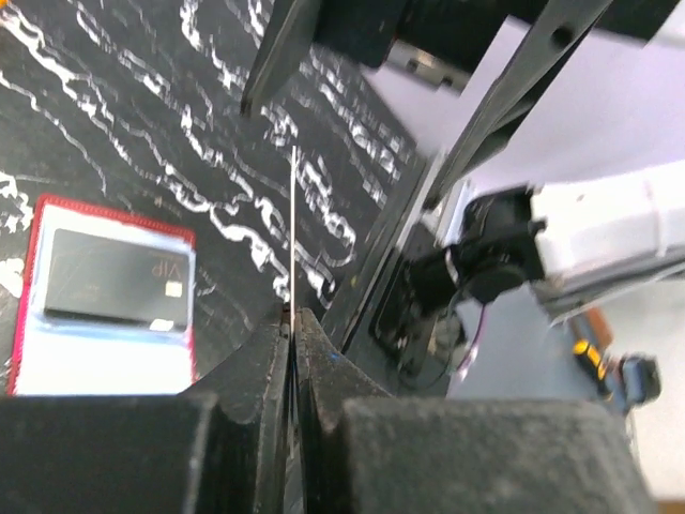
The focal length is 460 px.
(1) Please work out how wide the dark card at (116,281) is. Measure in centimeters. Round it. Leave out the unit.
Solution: 5
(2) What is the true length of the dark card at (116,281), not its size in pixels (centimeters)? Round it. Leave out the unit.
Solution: 8
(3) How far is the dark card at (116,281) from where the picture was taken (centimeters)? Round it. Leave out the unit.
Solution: 28
